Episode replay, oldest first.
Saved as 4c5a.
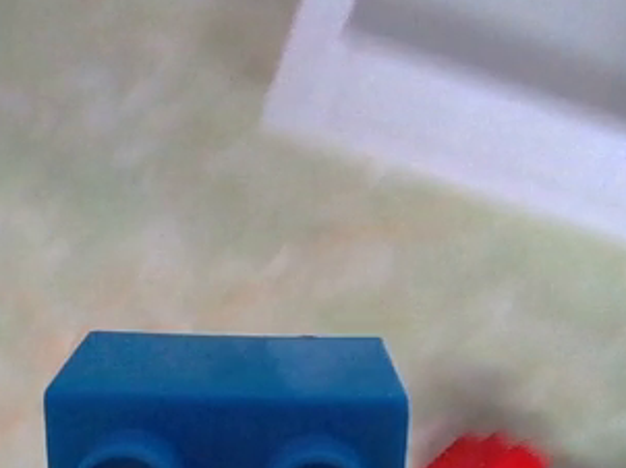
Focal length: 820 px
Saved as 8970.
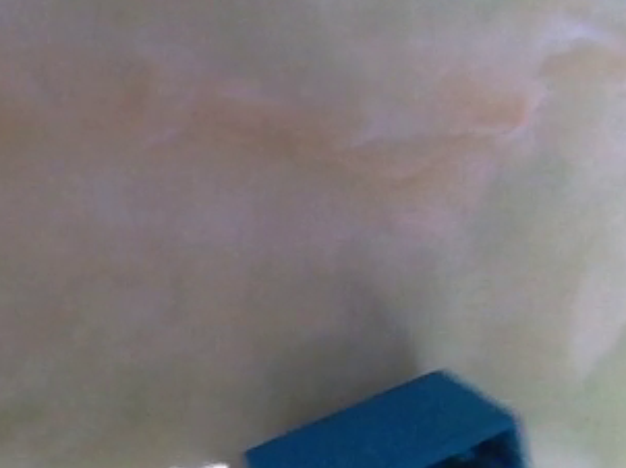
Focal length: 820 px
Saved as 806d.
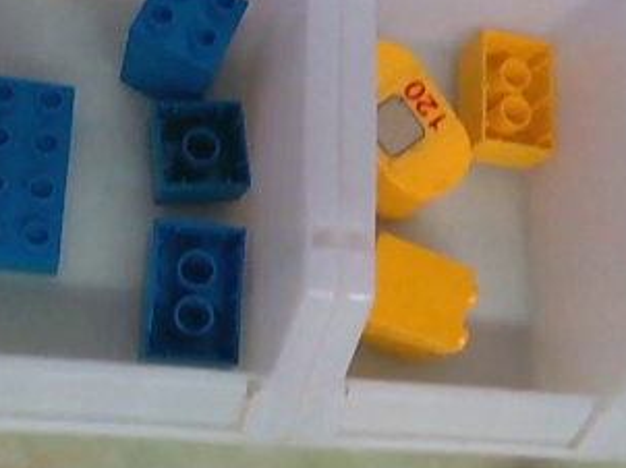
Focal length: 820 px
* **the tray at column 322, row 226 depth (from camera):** 23.4 centimetres
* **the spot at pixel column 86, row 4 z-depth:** 31.1 centimetres
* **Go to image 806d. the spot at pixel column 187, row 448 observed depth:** 28.0 centimetres
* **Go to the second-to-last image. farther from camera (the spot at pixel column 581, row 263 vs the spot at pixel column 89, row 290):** the spot at pixel column 581, row 263
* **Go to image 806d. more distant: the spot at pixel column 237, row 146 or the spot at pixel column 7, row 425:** the spot at pixel column 237, row 146
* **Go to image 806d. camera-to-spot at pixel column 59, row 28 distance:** 30.5 centimetres
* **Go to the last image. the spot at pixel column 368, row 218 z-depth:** 23.9 centimetres
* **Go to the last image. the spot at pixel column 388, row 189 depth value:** 30.1 centimetres
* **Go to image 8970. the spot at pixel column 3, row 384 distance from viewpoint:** 10.0 centimetres
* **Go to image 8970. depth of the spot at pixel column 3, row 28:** 9.4 centimetres
